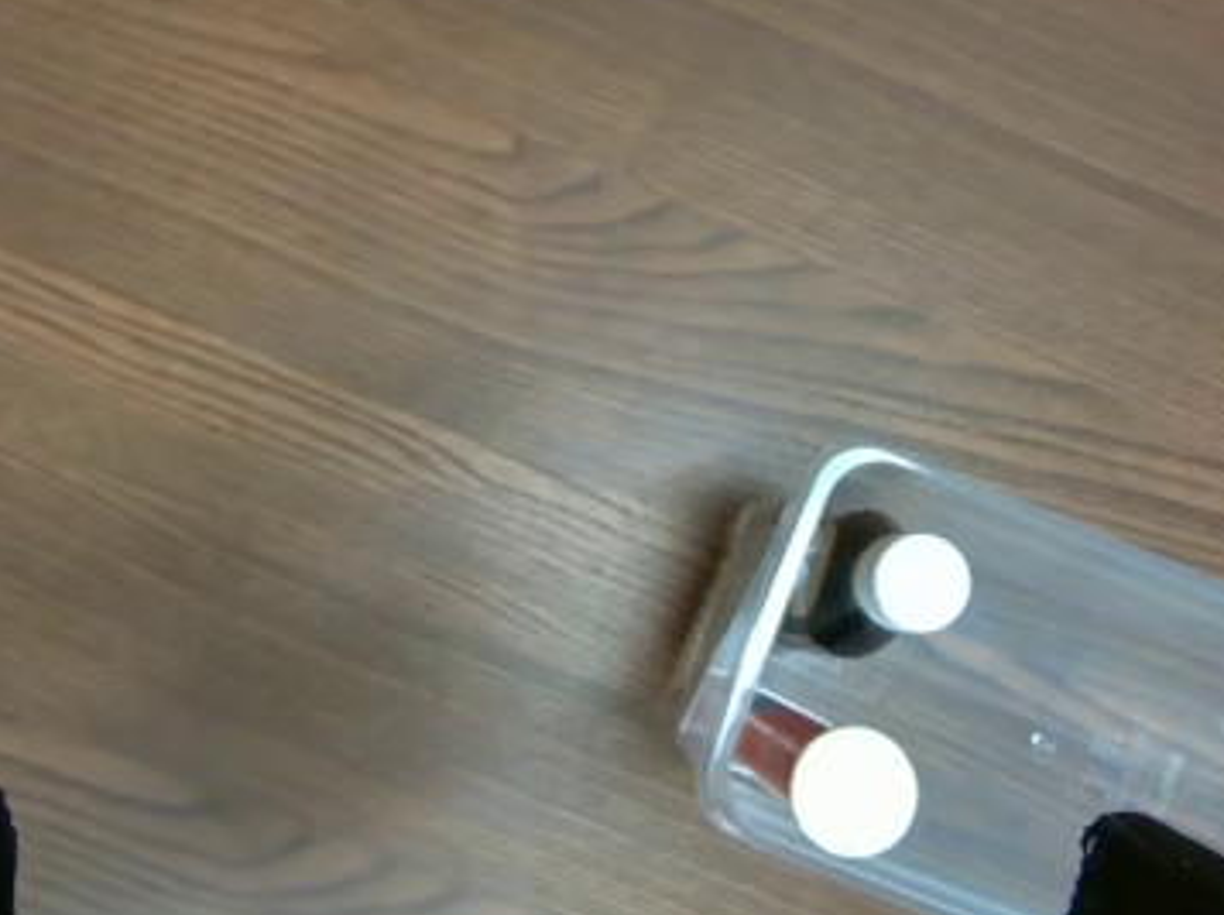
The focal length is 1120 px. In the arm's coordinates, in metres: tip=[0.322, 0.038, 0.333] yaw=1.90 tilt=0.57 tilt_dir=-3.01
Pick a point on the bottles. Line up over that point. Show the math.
Bottles: pixel (913, 584)
Going straight down, the gripper lands at: (426, 630)
Gap right in the picture: about 0.142 m
Gap up in the picture: about 0.021 m
Picture right, in the arm's axes = (cos(yaw), sin(yaw)) = (cos(1.90), sin(1.90)) = (-0.323, 0.946)
Picture up, in the arm's axes = (-sin(yaw), cos(yaw)) = (-0.946, -0.323)
Move = gap right * picture right + gap up * picture up = 0.142 * (-0.323, 0.946) + 0.021 * (-0.946, -0.323) = (-0.066, 0.128) m
Target = tip + move = (0.322, 0.038) + (-0.066, 0.128) = (0.256, 0.166) m
Distance to move = sqrt((-0.066)^2 + 0.128^2) = 0.144 m
Already lined up (within 0.02 m)? 0.144 >= 0.02, so no
